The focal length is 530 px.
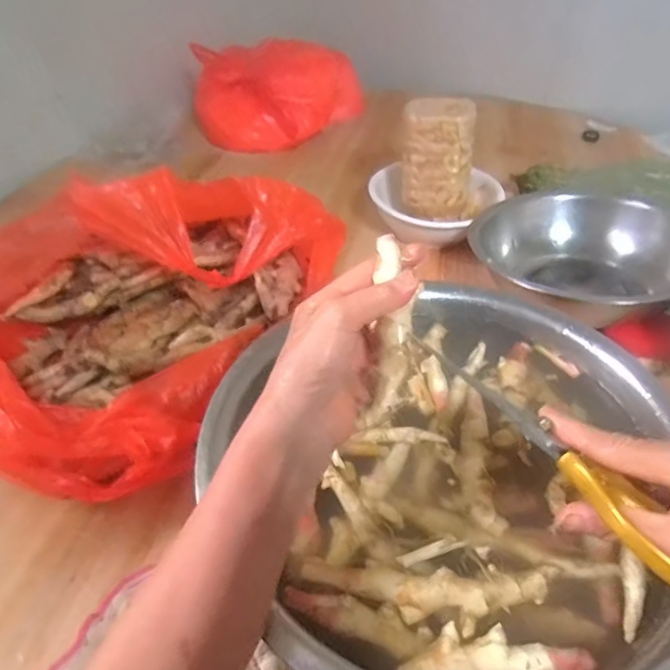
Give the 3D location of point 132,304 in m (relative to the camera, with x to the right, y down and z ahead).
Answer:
(-0.231, -0.035, 0.599)

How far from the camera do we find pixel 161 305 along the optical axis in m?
0.59

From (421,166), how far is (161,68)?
0.75 metres

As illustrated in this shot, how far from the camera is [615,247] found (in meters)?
0.69

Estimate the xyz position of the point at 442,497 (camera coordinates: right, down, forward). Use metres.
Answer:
(0.081, 0.122, 0.395)

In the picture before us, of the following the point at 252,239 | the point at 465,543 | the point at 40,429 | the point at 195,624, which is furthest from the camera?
the point at 252,239

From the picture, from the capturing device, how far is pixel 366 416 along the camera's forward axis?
339mm

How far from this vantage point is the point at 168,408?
44.3cm

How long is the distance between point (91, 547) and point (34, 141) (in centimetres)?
84.2

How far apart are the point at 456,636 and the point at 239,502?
160 millimetres

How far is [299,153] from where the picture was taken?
0.98 m

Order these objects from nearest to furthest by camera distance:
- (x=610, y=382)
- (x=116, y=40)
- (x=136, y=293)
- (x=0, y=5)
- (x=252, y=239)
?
(x=610, y=382), (x=252, y=239), (x=136, y=293), (x=0, y=5), (x=116, y=40)

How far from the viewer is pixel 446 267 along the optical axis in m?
0.71

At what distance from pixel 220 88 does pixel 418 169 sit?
0.47 m

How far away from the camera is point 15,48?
93.5 centimetres

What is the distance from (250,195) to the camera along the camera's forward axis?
1.772 feet

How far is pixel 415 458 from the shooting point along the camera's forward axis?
0.42 m

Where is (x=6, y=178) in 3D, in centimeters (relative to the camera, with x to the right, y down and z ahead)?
(-58.9, -28.1, 94.3)

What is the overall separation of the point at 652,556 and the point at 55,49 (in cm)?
119.3

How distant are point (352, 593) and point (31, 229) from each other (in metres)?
0.47

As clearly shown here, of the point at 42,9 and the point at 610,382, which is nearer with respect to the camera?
the point at 610,382

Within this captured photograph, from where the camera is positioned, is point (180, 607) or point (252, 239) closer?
point (180, 607)
